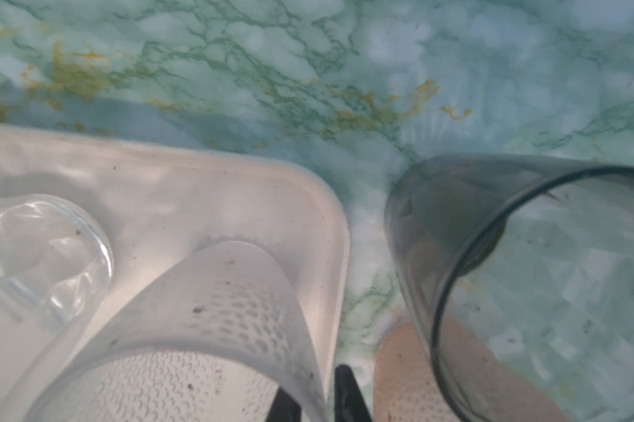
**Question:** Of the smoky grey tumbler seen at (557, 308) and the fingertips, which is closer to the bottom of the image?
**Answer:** The fingertips.

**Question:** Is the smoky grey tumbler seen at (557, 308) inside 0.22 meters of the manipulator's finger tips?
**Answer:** Yes.

